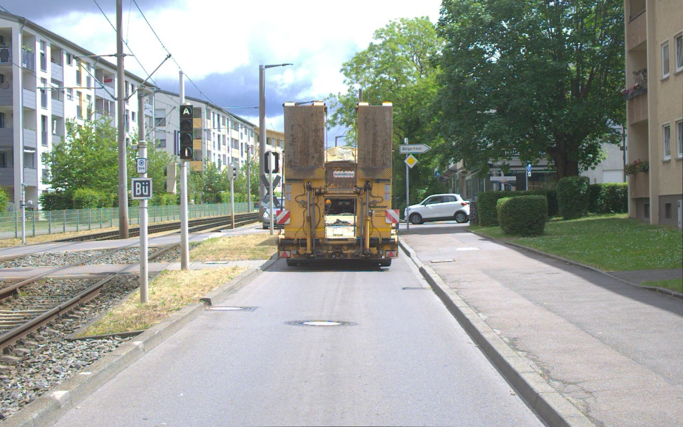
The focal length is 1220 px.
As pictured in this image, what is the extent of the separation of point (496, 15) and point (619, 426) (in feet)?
139

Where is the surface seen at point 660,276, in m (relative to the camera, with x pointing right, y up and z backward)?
(5.22, -1.08, -19.79)

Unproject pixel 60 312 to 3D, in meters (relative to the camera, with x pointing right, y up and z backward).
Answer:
(-4.22, -1.55, -18.46)

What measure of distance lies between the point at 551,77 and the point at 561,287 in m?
30.1

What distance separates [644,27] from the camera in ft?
147

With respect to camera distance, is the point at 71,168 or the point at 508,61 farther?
the point at 71,168

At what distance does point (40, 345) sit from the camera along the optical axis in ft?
44.8

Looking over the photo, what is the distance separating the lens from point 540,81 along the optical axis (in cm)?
4885

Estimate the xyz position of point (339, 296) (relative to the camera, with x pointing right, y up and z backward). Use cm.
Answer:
(0, -135, -1902)

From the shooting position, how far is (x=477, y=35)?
51317 millimetres

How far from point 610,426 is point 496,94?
136 ft

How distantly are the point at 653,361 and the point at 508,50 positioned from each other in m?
40.2

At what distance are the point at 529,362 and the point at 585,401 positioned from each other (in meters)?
1.99

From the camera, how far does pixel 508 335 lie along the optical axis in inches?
504

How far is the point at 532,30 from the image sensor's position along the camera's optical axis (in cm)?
4834

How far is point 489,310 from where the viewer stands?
15702 millimetres

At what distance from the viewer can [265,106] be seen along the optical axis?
75620mm

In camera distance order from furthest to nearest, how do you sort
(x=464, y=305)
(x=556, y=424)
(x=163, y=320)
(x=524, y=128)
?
(x=524, y=128)
(x=464, y=305)
(x=163, y=320)
(x=556, y=424)

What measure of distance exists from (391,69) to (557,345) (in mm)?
61632

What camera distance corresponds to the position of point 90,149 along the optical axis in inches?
3094

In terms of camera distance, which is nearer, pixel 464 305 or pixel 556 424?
pixel 556 424

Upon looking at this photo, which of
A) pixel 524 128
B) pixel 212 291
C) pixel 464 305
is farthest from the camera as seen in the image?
pixel 524 128

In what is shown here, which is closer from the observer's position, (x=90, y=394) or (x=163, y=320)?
(x=90, y=394)
